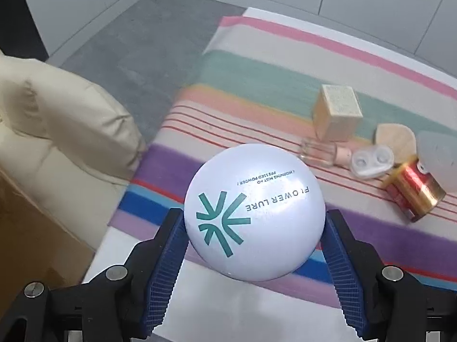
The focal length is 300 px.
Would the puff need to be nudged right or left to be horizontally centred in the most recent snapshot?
left

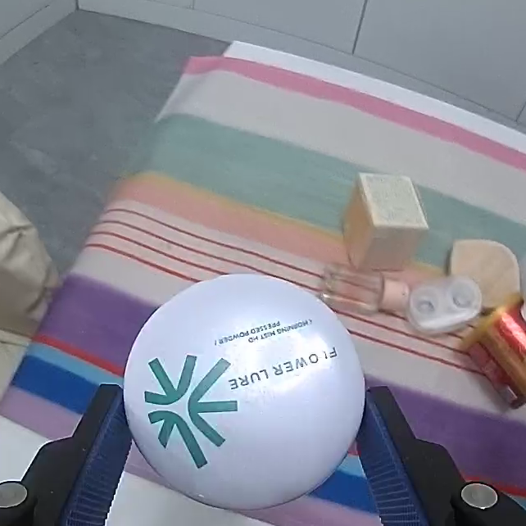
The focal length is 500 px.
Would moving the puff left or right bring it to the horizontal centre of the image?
left

